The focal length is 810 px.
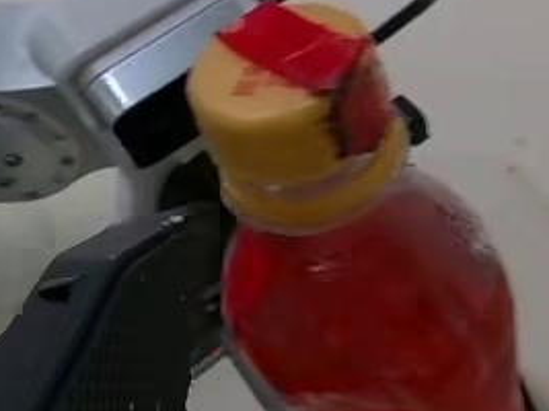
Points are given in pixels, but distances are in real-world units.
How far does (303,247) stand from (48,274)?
5.6 cm

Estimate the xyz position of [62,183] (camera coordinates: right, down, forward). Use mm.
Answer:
(-71, -8, 294)

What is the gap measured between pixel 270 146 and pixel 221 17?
7.1 centimetres

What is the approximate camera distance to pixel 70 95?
18.0cm

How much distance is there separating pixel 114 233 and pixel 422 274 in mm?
62

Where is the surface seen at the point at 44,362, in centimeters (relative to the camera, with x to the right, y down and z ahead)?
(-1.8, 1.3, 7.1)

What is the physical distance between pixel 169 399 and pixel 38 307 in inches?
0.79

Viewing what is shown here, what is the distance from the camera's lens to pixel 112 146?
7.26 inches

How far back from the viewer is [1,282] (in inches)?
15.54

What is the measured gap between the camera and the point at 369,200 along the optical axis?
0.127 meters

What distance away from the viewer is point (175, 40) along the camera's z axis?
177 mm

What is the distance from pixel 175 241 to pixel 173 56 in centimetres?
8.9

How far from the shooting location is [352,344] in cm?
14.0

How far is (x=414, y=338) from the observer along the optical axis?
0.140 meters

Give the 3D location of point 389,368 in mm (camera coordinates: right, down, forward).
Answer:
(20, 28, 142)

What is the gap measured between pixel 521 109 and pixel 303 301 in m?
0.259

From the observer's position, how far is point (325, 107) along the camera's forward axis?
0.113m

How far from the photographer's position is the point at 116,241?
89mm
